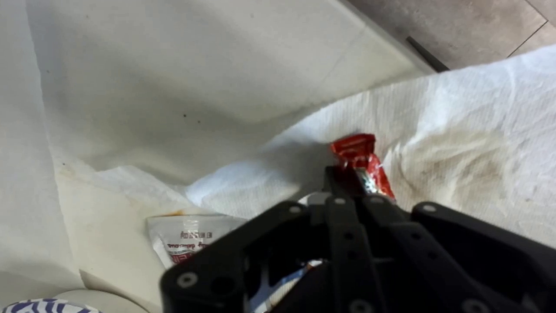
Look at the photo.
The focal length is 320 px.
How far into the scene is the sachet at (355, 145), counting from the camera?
16.0 centimetres
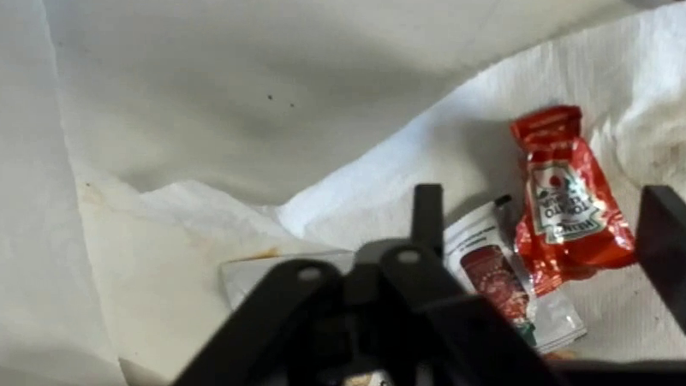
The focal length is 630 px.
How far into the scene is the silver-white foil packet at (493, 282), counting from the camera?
23.0 centimetres
